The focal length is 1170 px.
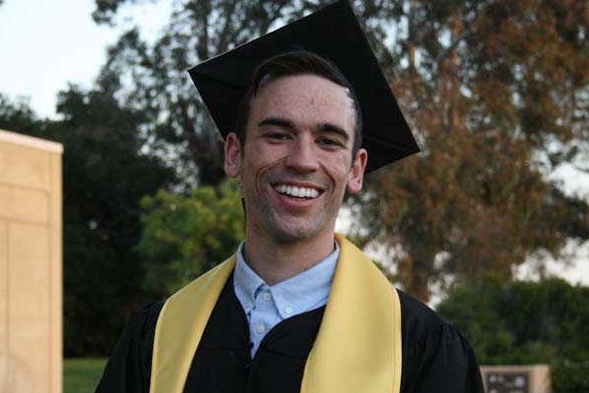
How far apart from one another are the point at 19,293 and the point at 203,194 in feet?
40.1

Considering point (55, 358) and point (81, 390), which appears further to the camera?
point (81, 390)

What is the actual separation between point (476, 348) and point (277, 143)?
21.8m

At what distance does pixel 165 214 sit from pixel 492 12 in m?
9.86

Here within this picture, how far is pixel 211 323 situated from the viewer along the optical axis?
9.76 ft

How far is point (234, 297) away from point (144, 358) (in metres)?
0.28

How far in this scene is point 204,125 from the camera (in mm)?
31377

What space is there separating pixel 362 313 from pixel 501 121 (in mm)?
28324

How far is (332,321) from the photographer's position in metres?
2.80

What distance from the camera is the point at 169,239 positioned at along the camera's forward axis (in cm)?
2787

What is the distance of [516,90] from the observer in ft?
100

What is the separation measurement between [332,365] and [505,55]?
91.2 ft

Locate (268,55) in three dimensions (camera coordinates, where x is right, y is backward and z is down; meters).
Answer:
(-0.07, -3.32, -0.40)

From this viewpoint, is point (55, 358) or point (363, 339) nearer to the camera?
point (363, 339)

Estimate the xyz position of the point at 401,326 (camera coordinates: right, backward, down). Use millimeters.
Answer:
(257, -2817, 314)

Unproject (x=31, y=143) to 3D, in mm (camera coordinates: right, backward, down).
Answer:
(-3573, -15794, -716)

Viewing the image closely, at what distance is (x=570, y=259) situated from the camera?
134 ft

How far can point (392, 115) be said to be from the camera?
342 cm

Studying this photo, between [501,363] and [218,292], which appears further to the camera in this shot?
[501,363]

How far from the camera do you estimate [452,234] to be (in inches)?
1202

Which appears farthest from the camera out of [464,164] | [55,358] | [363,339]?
[464,164]

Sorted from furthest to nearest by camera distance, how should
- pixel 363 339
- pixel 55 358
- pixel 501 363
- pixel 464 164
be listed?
pixel 464 164
pixel 501 363
pixel 55 358
pixel 363 339

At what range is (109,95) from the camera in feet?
115
